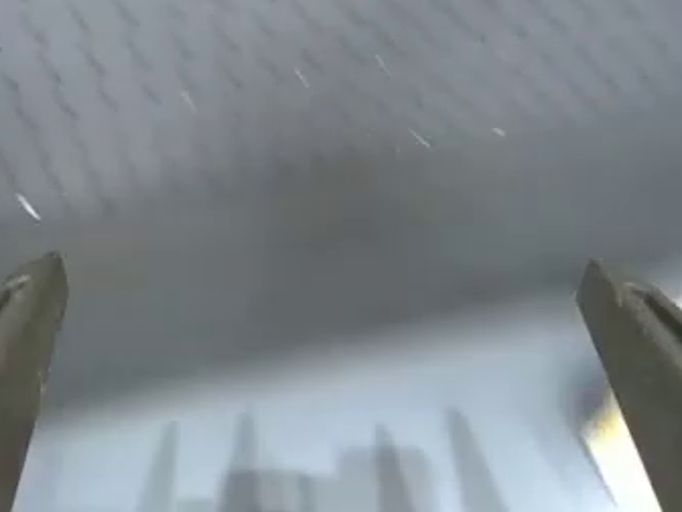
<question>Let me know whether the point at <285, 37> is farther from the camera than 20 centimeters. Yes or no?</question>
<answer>yes</answer>
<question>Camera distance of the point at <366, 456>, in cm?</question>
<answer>33.6 centimeters</answer>
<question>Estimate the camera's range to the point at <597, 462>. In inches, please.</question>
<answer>13.1 inches</answer>
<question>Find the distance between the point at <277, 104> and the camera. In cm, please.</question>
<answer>44.2 centimeters</answer>
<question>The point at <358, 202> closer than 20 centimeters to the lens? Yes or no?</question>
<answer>no</answer>
